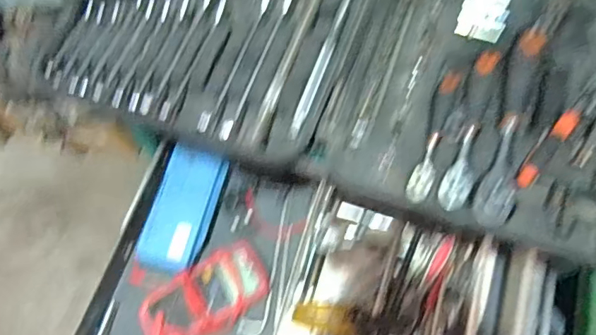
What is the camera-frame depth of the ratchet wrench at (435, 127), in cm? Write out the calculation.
Edges: (453, 68), (414, 203)
True span across the line of sight ≈ 15.3 cm
Apparent span = √((453 − 414)² + (203 − 68)²) = 141 px
Focal length ≈ 490 px
Distance = focal length × true span / apparent span = 490 × 15.3 / 141 = 53.2 cm
